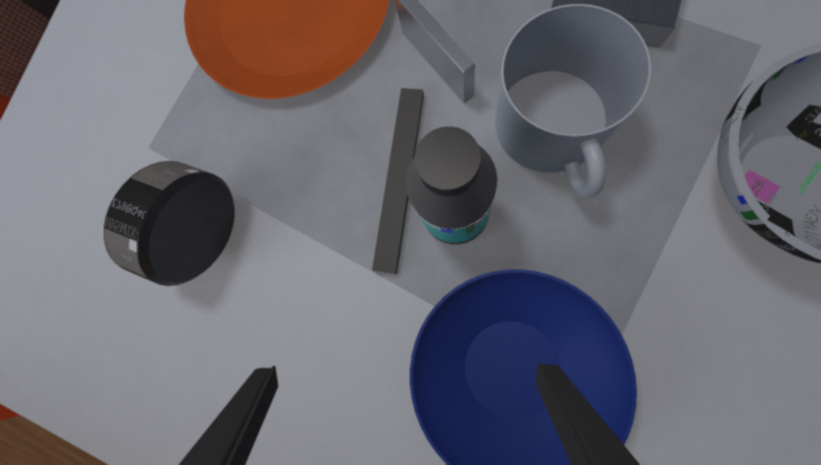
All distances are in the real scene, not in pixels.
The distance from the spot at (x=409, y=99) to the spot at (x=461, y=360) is 20.0 cm.
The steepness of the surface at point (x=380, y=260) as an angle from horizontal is 0°.
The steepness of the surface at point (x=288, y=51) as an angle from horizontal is 0°.
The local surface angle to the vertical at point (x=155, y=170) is 45°.
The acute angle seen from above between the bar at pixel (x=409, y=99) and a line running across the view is 82°.
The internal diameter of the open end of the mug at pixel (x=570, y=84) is 8.1 cm.
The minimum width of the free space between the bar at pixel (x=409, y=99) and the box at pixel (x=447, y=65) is 1.9 cm.
